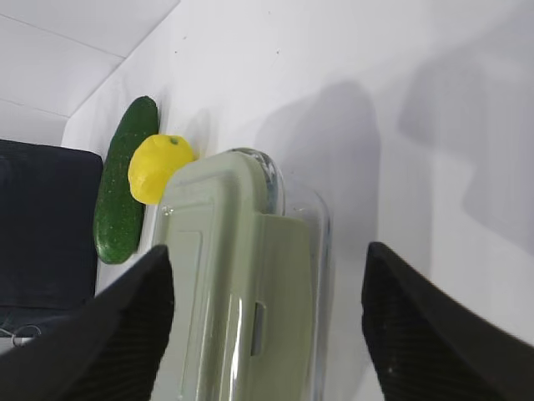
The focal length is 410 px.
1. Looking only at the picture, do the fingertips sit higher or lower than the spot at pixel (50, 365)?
Higher.
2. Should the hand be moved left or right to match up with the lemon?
Left.
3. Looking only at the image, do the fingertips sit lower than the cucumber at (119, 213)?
Yes.
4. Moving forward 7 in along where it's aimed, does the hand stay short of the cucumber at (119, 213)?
Yes.
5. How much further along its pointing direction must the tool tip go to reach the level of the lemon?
7.6 in.
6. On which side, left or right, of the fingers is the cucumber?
Left.
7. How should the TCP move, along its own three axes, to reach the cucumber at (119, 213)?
Left 5.3 in; down 4.4 in; forward 9.8 in.
